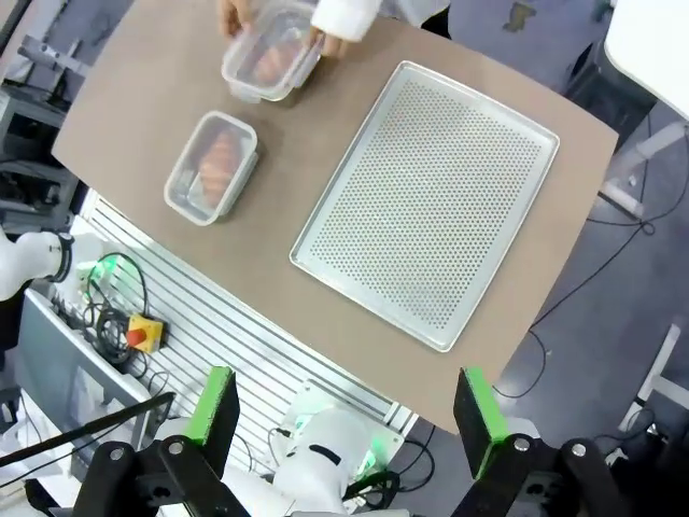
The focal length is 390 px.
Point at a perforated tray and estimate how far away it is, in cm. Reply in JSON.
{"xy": [415, 221], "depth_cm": 62.0}
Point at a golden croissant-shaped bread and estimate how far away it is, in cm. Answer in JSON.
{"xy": [219, 166], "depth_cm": 67.9}
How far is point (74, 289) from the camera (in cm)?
84.6
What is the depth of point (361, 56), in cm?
64.4
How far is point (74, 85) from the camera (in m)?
1.889
